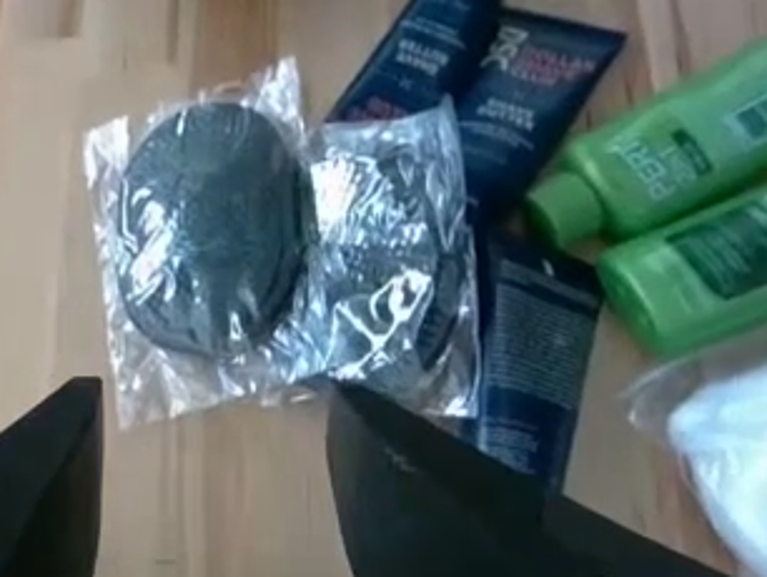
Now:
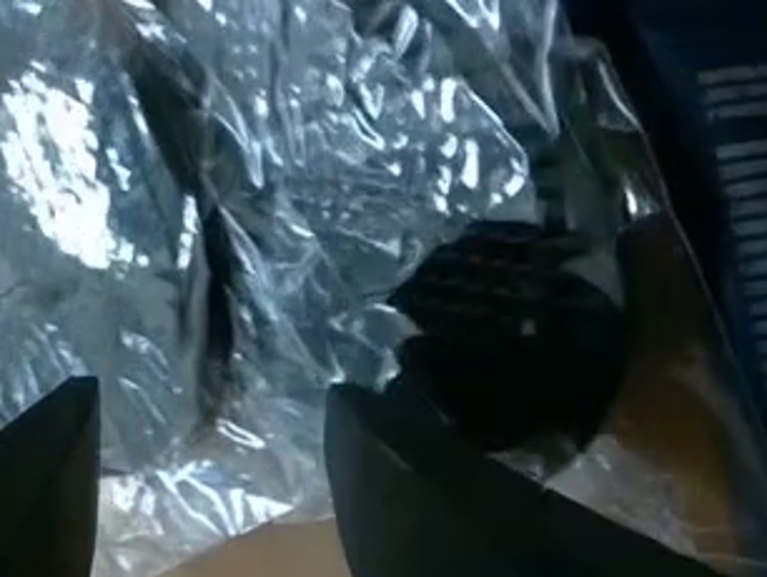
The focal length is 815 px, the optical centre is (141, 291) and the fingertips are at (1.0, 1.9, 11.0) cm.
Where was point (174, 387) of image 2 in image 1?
[253, 314]
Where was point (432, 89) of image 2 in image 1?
[413, 227]
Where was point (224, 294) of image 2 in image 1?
[295, 283]
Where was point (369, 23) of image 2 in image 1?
[399, 196]
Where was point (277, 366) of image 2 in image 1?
[305, 319]
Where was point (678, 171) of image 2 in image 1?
[482, 289]
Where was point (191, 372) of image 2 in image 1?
[265, 310]
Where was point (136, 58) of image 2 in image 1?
[294, 172]
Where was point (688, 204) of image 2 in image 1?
[482, 305]
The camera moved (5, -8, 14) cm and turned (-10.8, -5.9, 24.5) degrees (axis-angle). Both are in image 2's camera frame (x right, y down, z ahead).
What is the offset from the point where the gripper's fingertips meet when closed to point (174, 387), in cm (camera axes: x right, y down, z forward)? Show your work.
Match in image 1: (253, 314)
Lens distortion: small
With the camera's turn undone = (253, 314) rotated by (10.8, 5.9, -24.5) degrees = (307, 94)
Disparity in y = 94 - 387 = -293 px
Pixels from centre = 94 - 291 = -197 px
Depth = (focal length × move down - pixels from centre × move ahead) / disparity = (815 × (-8) - (-197) × 14) / (-293) = (-6520 - (-2758)) / (-293) = -3762 / (-293) = 12.8 cm
Right of the camera = (x - centre x) × depth / focal length = (174 - 141) × 12.8 / 815 = 0.5 cm
Down from the camera = (y - centre y) × depth / focal length = (387 - 291) × 12.8 / 815 = 1.5 cm
Offset = (right, down, depth) - fingertips = (0.5, 1.5, 12.8) - (1.0, 1.9, 11.0) = (-0.5, -0.4, 1.8) cm
Would closing now pinch that exact spot? no
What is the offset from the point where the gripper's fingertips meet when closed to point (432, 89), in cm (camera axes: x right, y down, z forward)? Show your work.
Match in image 1: (413, 227)
Lens distortion: small
With the camera's turn undone = (413, 227) rotated by (10.8, 5.9, -24.5) degrees = (433, -70)
Disparity in y = -70 - 89 = -159 px
Pixels from centre = -70 - 291 = -361 px
Depth = (focal length × move down - pixels from centre × move ahead) / disparity = (815 × (-8) - (-361) × 14) / (-159) = (-6520 - (-5054)) / (-159) = -1466 / (-159) = 9.2 cm
Right of the camera = (x - centre x) × depth / focal length = (432 - 141) × 9.2 / 815 = 3.3 cm
Down from the camera = (y - centre y) × depth / focal length = (89 - 291) × 9.2 / 815 = -2.3 cm
Offset = (right, down, depth) - fingertips = (3.3, -2.3, 9.2) - (1.0, 1.9, 11.0) = (2.3, -4.2, -1.8) cm
Would closing now pinch that exact spot? no
